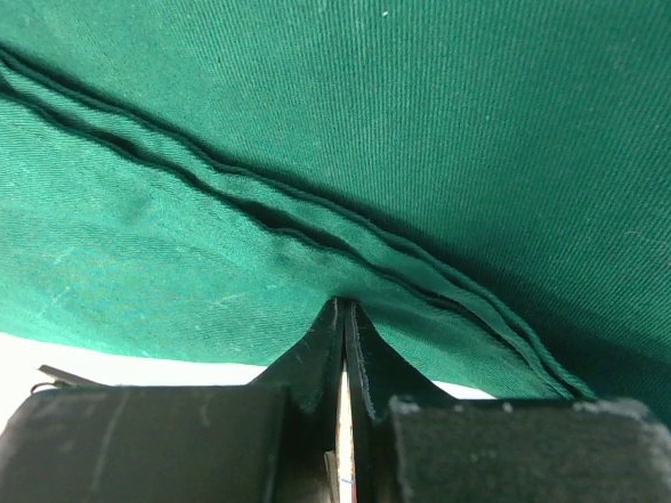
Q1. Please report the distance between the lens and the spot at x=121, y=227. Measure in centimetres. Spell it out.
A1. fifteen centimetres

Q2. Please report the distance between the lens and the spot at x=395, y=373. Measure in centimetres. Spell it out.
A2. eight centimetres

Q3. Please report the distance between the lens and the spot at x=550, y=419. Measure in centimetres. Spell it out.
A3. three centimetres

